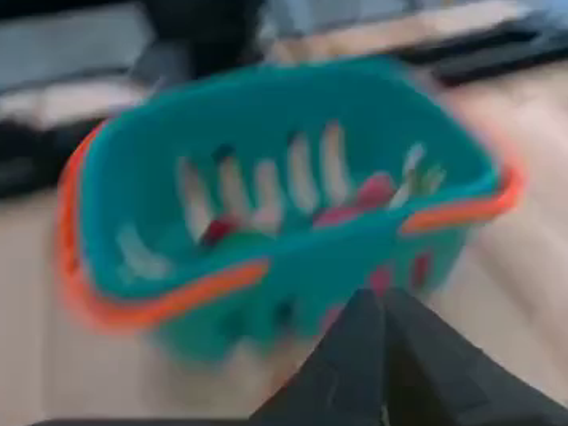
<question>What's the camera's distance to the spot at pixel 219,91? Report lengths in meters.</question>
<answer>0.329 meters.</answer>
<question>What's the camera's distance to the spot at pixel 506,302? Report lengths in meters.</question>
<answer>0.306 meters.</answer>
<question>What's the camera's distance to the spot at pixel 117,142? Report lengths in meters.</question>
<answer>0.309 meters.</answer>
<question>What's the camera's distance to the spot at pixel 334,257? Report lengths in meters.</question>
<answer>0.239 meters.</answer>
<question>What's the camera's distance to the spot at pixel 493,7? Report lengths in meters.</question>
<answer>0.623 meters.</answer>
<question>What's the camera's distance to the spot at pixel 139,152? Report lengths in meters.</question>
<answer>0.322 meters.</answer>
